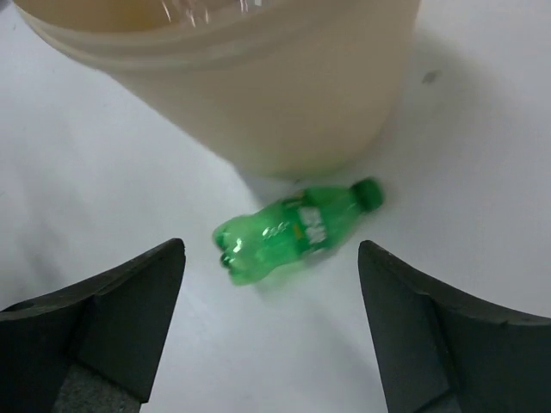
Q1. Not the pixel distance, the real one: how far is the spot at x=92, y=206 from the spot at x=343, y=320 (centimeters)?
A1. I'd say 32.0 cm.

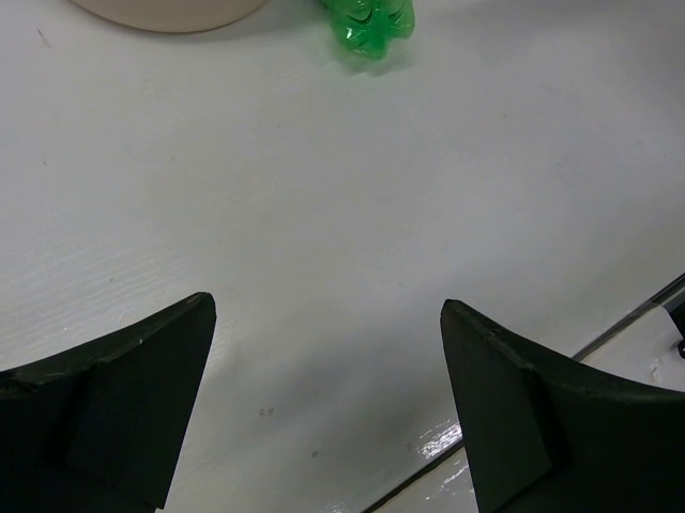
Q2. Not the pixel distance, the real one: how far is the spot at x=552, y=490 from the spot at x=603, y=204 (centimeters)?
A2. I'd say 35.4 cm.

